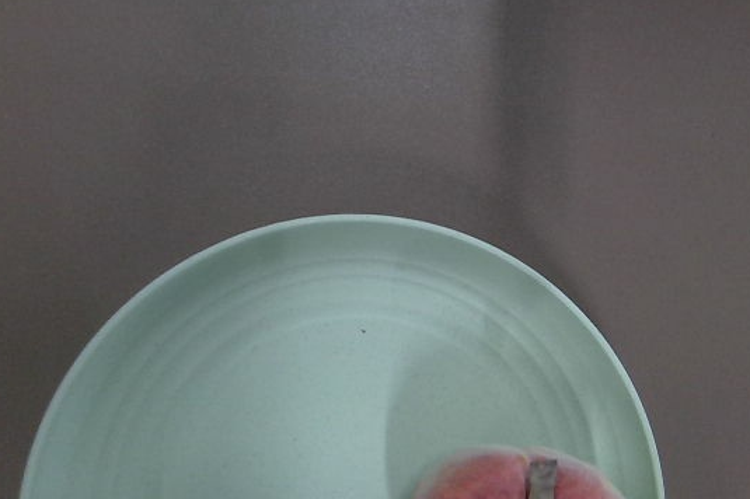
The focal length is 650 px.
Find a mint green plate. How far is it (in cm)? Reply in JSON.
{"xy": [257, 415], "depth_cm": 24.7}
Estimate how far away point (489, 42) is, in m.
0.267
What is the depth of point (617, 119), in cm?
27.3
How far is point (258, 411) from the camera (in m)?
0.247
